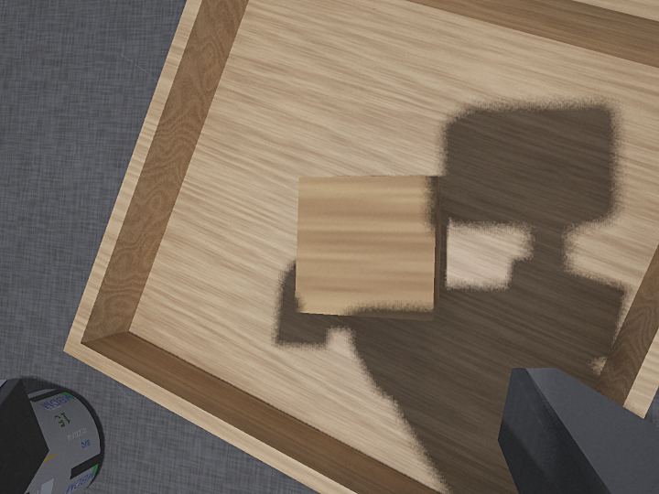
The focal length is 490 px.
What's the depth of the surface at (492,436) in this frame (cm)? Round it. Answer: 24 cm
what depth is the surface at (597,154) at
[cm] Round it. Answer: 23 cm
Who's closer to the camera, the block @ (369,246) or the tray @ (387,102)? Answer: the block
